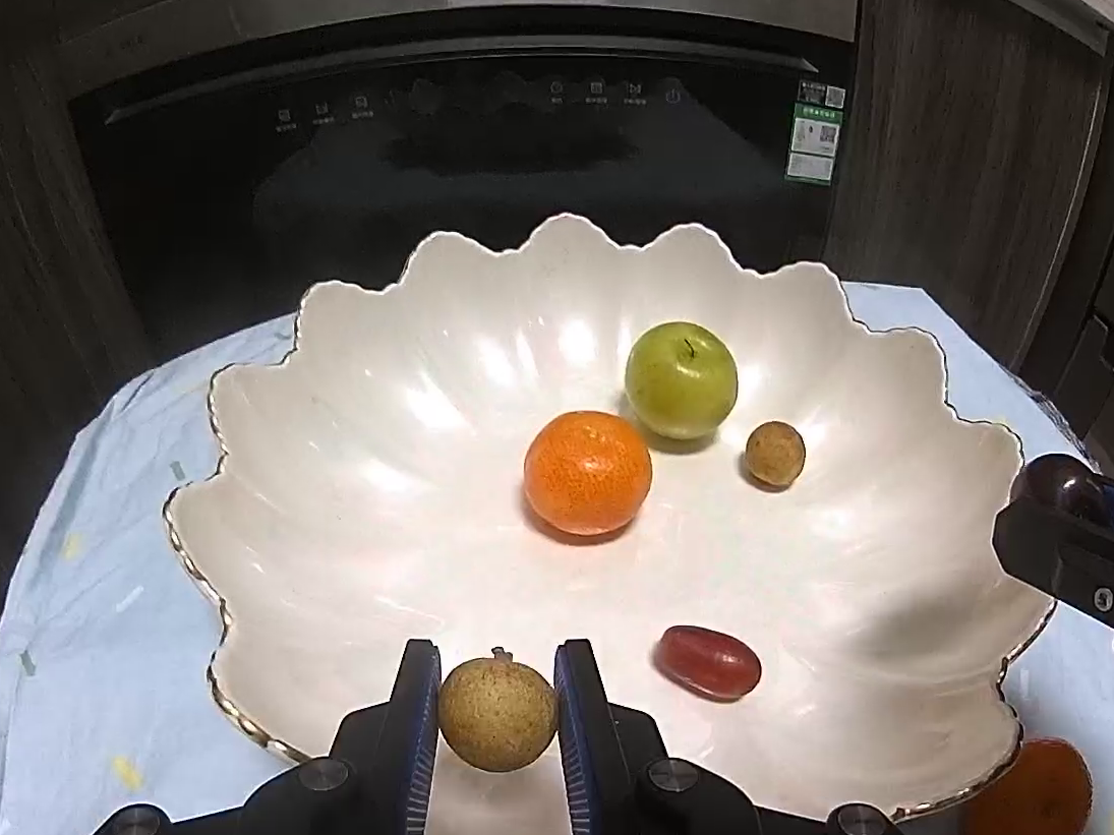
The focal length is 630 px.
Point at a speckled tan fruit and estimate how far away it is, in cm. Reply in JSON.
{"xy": [500, 716], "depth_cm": 10.1}
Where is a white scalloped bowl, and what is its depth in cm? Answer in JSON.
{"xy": [342, 460], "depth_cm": 23.4}
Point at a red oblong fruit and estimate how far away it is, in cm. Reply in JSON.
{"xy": [710, 663], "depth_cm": 17.5}
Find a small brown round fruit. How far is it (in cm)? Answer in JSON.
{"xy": [774, 452], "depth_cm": 22.7}
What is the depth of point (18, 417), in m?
0.36
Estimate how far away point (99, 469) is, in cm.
26.6
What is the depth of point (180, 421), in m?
0.29
